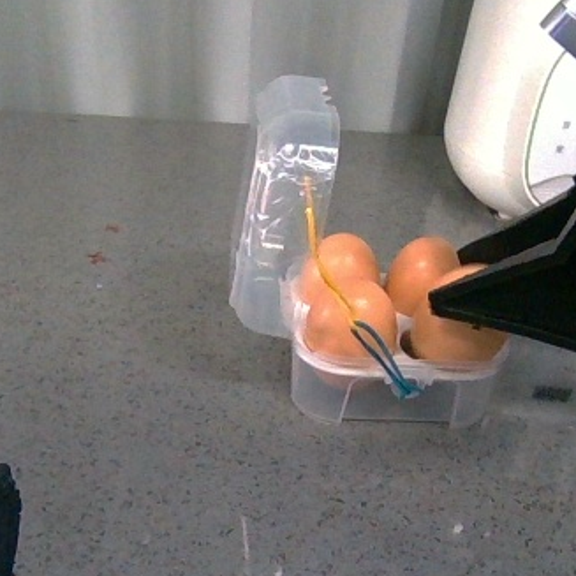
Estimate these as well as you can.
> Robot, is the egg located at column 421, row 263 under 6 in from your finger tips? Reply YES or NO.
NO
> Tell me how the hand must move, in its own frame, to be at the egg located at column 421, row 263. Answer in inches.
3.2 in right, then 2.8 in down, then 9.6 in forward
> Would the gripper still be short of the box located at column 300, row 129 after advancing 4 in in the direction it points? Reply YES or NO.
YES
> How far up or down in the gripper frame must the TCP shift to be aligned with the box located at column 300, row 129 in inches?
0.3 in up
